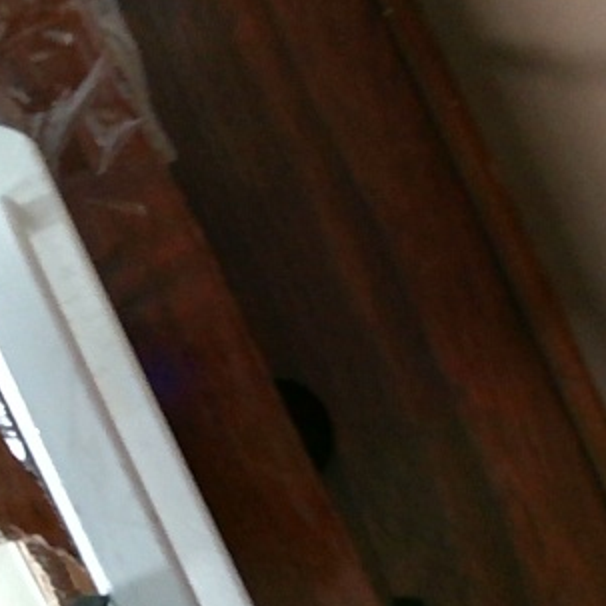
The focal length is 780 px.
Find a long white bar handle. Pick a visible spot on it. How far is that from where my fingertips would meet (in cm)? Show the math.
Where the fingertips would meet: at (237, 589), depth ~ 16.3 cm
Long white bar handle: at (81, 431), depth ~ 15.0 cm
Ahead = object depth - fingertip depth = 15.0 - 16.3 = -1.3 cm
Right of the fingertips ~ -2.9 cm
Down from the fingertips ~ -3.5 cm
Straight-line distance = sqrt(ahead**2 + right**2 + down**2) = sqrt((-1.3)**2 + (-2.9)**2 + (-3.5)**2) = 4.7 cm
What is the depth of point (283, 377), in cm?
28.0
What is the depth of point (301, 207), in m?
0.278
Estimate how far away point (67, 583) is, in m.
0.189
